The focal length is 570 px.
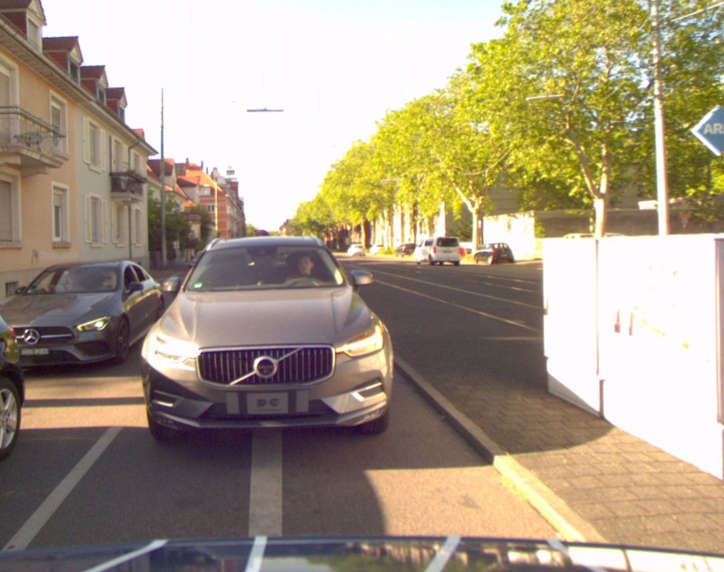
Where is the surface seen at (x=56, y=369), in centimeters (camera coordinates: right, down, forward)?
(-378, 104, 655)

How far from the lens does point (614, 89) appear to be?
29256mm

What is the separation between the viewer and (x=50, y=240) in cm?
1741

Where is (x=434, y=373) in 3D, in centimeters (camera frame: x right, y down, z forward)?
(80, 103, 716)

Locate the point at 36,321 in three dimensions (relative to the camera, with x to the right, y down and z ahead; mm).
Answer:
(-4128, 464, 6629)

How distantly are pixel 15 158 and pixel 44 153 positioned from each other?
3.92 m

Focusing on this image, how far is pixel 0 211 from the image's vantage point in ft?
47.1

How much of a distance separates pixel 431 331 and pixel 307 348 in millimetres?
6506

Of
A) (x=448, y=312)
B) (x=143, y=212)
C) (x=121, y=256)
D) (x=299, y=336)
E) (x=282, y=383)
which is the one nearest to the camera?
(x=282, y=383)

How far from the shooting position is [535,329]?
10.4 meters

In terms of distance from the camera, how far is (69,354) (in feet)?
21.7

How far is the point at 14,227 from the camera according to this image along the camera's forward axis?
1508 cm

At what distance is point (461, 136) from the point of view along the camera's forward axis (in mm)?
45163

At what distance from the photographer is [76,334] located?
6574mm

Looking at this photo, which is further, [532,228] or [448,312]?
[532,228]

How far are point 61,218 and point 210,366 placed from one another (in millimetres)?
18498

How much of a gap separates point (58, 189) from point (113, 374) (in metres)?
13.8

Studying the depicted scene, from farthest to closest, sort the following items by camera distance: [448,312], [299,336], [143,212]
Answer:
[143,212] → [448,312] → [299,336]

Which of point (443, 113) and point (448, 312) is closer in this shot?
point (448, 312)

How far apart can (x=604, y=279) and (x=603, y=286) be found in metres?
0.05

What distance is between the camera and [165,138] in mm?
36409

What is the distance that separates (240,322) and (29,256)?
14614 mm

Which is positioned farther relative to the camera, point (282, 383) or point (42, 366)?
point (42, 366)
